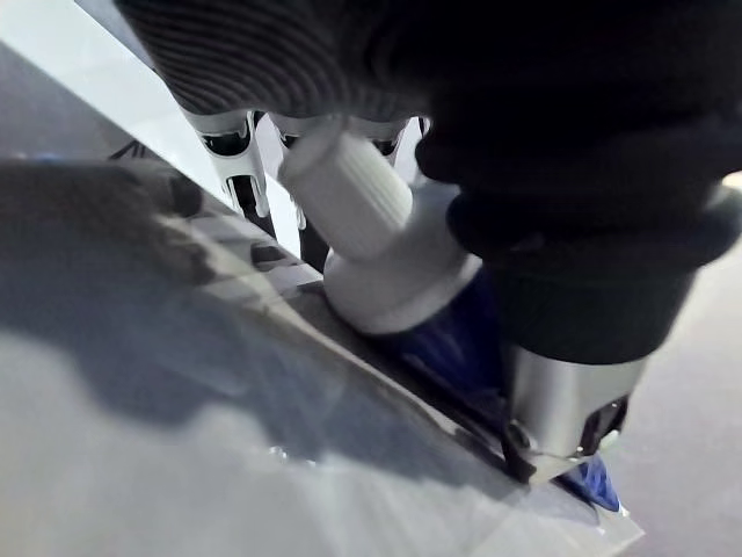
The ridged white cap at [354, 197] has a depth from the camera of 83 millimeters.
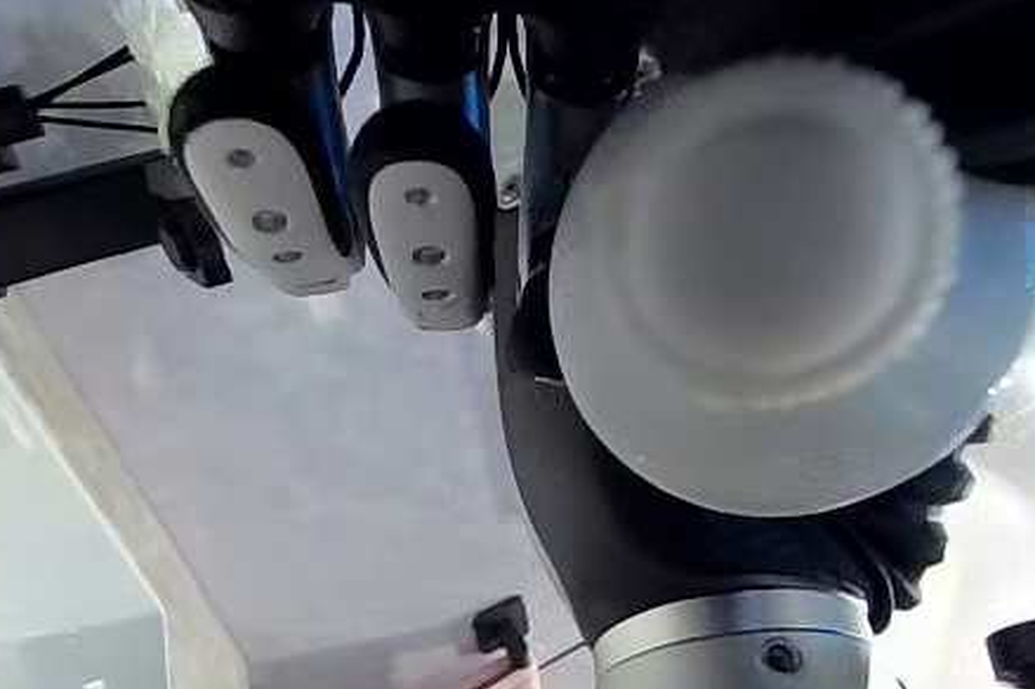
The white cap at [757, 246] has a depth from the camera of 95 millimeters.
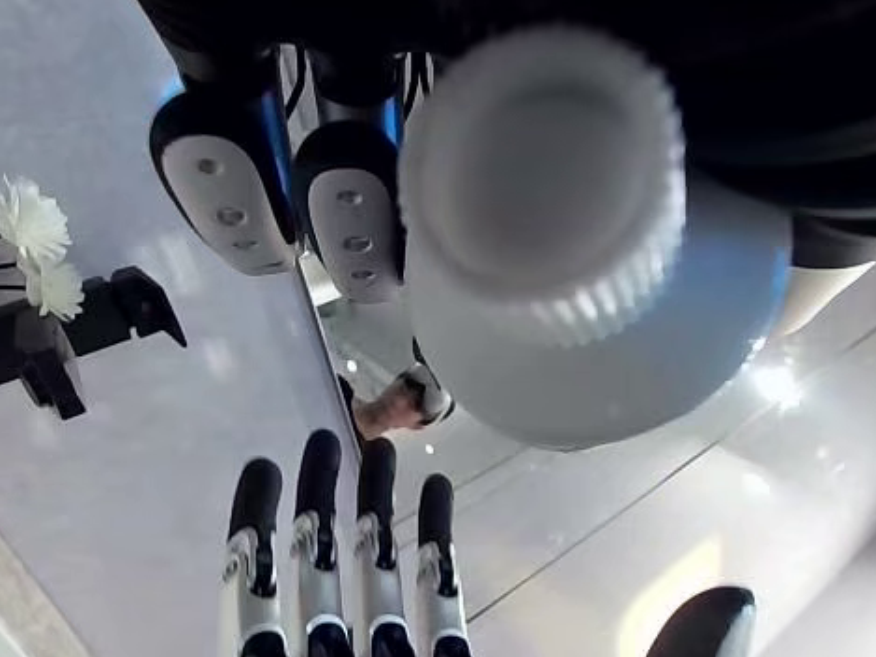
The ridged white cap at [542, 183] has a depth from the camera of 62 millimeters.
